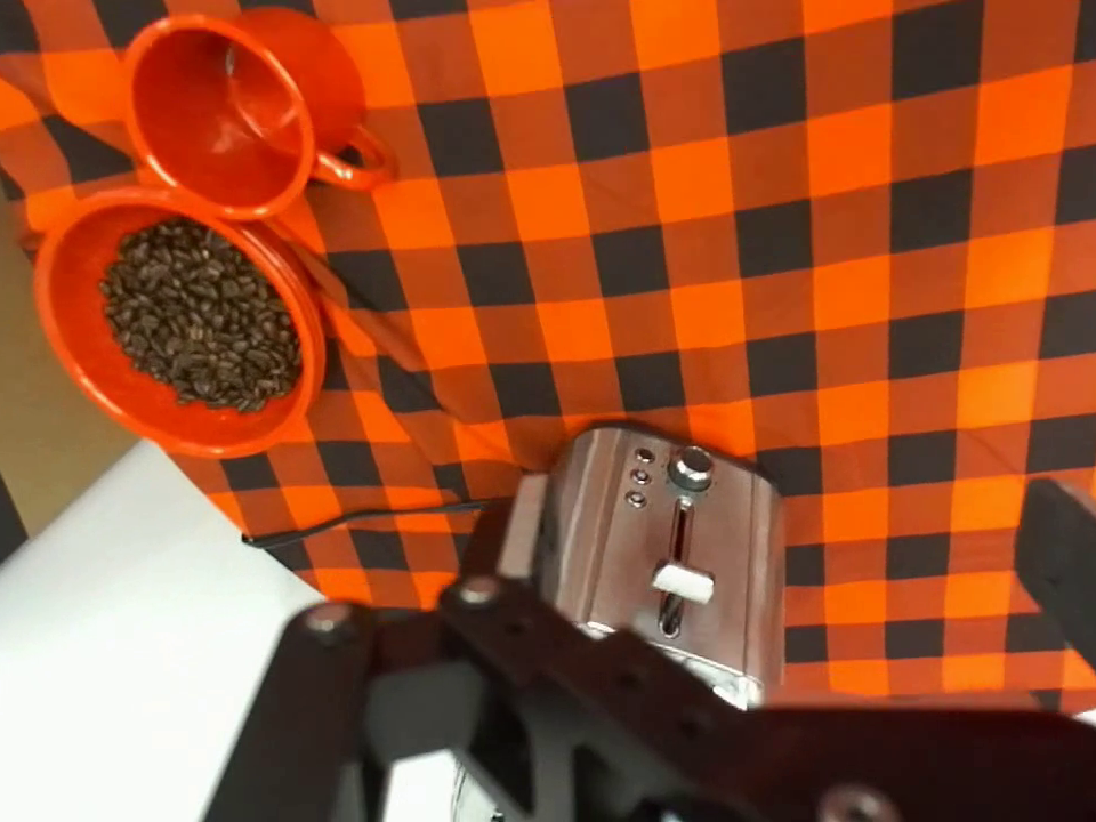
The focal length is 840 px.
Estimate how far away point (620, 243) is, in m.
0.467
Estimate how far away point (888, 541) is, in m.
0.551
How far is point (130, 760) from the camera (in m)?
0.812
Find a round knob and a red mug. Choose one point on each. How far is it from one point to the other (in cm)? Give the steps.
Round knob: pixel (690, 469), depth ≈ 48.3 cm
Red mug: pixel (243, 118), depth ≈ 44.5 cm
Offset in the image plane ≈ 30.6 cm
Depth offset = 48.3 - 44.5 = 3.8 cm
Straight-line distance = √(offset in the image plane² + depth offset²) = √(30.6² + 3.8²) = 30.8 cm
